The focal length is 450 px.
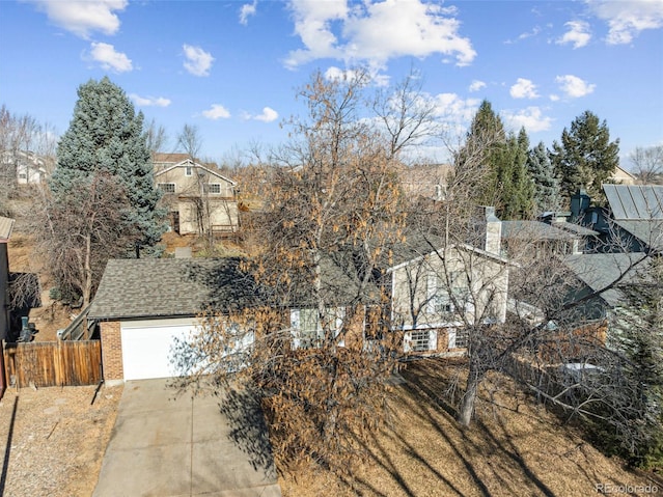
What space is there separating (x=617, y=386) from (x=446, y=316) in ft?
18.5

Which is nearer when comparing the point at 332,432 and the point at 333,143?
the point at 332,432

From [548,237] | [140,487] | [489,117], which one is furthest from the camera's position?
[489,117]

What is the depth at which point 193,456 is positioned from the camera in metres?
10.0

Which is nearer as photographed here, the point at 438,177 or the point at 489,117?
the point at 438,177

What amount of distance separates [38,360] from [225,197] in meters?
25.4

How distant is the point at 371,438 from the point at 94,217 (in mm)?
15493

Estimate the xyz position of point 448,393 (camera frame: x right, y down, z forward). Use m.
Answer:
(3.60, 4.46, 13.69)

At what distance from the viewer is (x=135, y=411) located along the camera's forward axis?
11908 mm

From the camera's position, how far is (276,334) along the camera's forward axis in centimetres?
952

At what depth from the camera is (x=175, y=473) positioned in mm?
9348

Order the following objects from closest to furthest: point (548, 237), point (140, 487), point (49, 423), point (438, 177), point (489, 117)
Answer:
1. point (140, 487)
2. point (49, 423)
3. point (438, 177)
4. point (548, 237)
5. point (489, 117)

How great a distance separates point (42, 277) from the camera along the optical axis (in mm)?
24342

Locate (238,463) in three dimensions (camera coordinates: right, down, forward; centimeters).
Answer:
(-205, 472, 979)

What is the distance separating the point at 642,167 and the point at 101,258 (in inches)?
3351

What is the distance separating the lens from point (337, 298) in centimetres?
1100

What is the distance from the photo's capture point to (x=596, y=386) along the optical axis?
11.6 metres

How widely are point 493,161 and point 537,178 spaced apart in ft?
43.3

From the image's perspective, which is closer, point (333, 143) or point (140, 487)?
point (140, 487)

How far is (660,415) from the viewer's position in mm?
10814

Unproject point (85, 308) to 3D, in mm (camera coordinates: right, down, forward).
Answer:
(-9852, 2411, 17849)

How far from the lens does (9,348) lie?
1296 centimetres

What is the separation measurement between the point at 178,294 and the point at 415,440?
27.3 feet
